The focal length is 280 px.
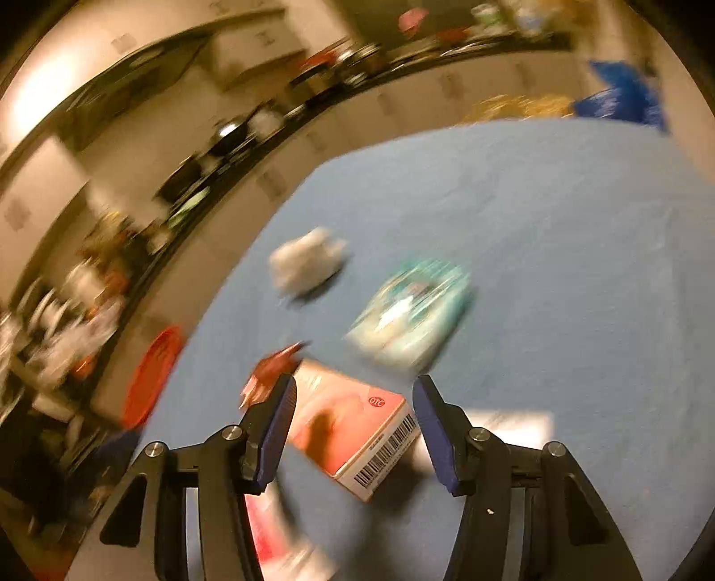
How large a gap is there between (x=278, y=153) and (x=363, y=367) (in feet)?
4.084

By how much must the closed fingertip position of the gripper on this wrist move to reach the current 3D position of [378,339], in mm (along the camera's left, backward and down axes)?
(-16, -51, -16)

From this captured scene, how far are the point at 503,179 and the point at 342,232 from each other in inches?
7.76

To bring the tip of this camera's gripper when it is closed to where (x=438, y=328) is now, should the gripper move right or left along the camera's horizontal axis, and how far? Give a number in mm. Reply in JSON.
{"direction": "right", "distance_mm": 53}

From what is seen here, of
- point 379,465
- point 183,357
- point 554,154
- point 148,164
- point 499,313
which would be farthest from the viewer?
point 148,164

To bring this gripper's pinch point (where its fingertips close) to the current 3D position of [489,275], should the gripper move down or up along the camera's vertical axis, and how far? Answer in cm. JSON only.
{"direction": "up", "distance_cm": 6.1}

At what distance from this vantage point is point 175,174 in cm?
87.8

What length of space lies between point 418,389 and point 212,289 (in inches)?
40.21

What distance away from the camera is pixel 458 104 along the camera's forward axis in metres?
1.037

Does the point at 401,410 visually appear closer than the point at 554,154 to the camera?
Yes

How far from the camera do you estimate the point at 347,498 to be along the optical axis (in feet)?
0.453

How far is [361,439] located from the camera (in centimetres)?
11.2

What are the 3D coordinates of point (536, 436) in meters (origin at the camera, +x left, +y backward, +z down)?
(-0.098, -0.109, 0.068)

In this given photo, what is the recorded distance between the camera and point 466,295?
0.182m

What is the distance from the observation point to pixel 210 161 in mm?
1182

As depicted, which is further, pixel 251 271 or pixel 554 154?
pixel 251 271

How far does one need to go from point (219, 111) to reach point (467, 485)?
6.486 feet

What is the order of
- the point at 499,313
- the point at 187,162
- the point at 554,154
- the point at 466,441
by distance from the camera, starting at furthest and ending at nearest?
the point at 187,162, the point at 554,154, the point at 499,313, the point at 466,441

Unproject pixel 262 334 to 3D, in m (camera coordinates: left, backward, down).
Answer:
(0.094, -0.276, 0.027)

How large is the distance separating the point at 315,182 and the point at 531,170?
0.384 m

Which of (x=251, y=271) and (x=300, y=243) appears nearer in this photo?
(x=300, y=243)

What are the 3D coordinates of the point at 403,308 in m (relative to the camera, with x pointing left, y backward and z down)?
(-0.035, -0.185, 0.000)

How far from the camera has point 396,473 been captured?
0.136 metres

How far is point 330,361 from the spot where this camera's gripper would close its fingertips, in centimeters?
8.4

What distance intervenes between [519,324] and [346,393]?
0.116 metres

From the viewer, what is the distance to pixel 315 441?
12.3cm

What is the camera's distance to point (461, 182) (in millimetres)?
268
